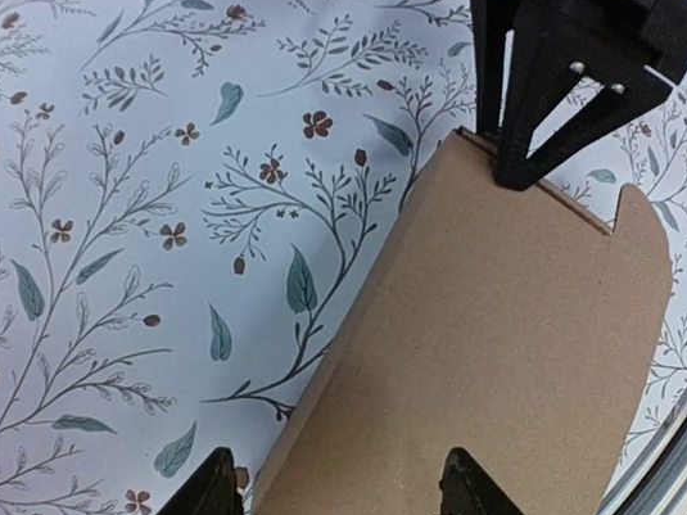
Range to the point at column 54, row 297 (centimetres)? 18.5 centimetres.
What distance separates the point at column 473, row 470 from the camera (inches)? 3.2 inches.
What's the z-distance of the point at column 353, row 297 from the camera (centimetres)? 20.8 centimetres.
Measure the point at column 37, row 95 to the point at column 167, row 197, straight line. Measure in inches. 4.5 inches.
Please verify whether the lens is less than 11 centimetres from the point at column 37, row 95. No.
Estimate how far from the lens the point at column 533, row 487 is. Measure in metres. 0.150 metres.
